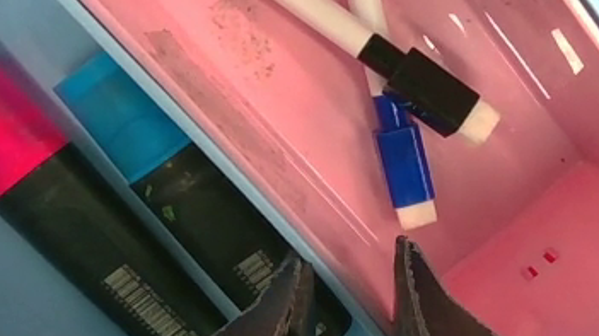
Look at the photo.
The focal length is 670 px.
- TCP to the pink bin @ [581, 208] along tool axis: 0.032 metres
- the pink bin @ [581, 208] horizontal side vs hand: right
